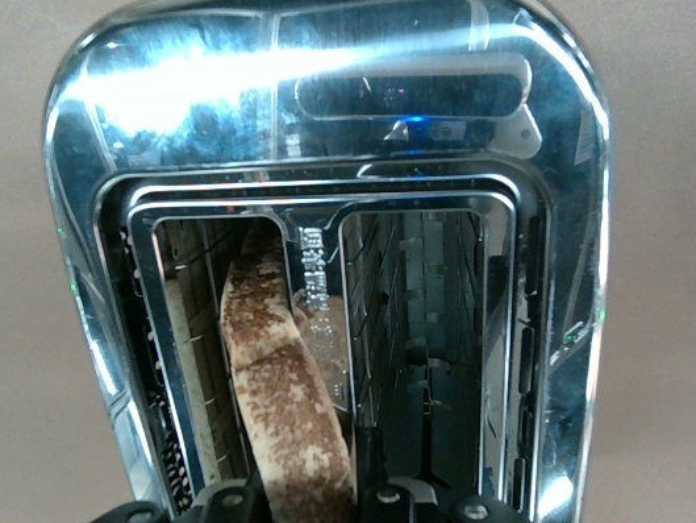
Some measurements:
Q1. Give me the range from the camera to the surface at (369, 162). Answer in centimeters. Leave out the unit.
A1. 12.8

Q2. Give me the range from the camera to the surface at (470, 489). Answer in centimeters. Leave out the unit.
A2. 17.8

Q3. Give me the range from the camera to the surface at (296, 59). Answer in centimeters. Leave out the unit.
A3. 12.0

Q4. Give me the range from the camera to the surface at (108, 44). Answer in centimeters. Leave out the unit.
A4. 12.4

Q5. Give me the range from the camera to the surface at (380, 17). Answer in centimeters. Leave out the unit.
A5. 11.6

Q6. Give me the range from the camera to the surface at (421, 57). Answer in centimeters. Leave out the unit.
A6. 11.8

